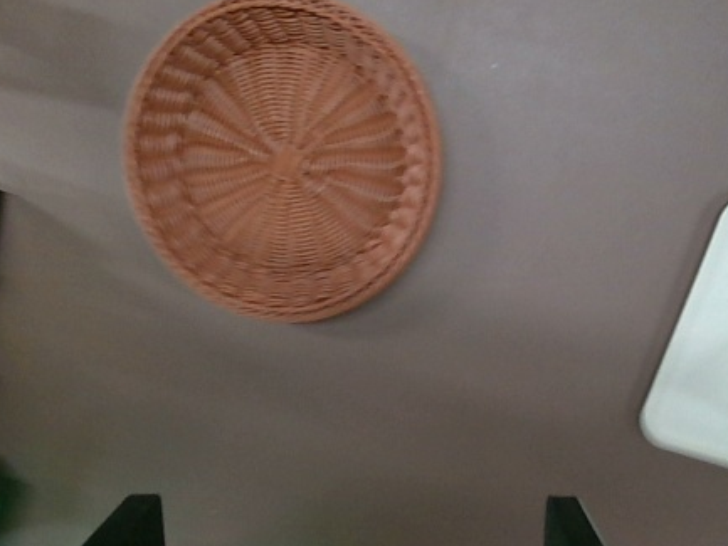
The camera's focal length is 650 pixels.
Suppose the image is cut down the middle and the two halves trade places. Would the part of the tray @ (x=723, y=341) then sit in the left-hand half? yes
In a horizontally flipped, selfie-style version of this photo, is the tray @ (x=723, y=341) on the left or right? left
